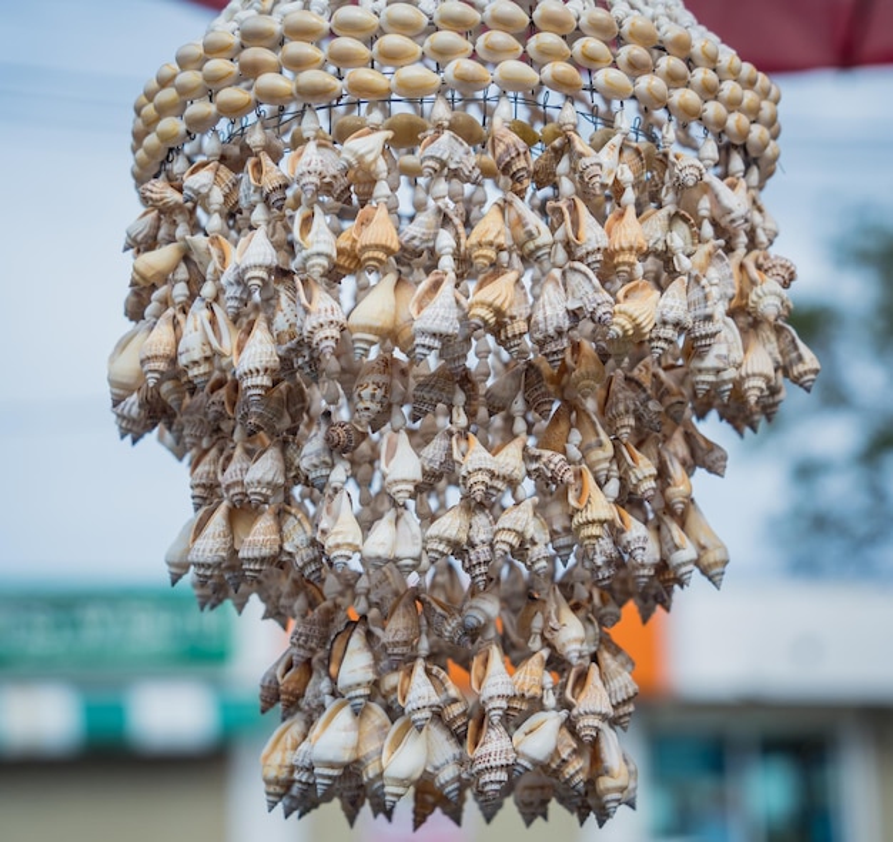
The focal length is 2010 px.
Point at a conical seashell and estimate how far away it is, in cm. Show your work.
Location: (334, 744)
Edges: (320, 797), (344, 700)
Size in the image = sqrt((344 - 320)^2 + (797 - 700)^2) = 100 px
True size: about 4.0 cm
Distance = focal length * true size / size in the image = 2010 * 4.0 / 100 = 80.4 cm
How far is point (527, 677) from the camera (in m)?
0.809
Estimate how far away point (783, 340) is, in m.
0.886
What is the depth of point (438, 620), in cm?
81.6
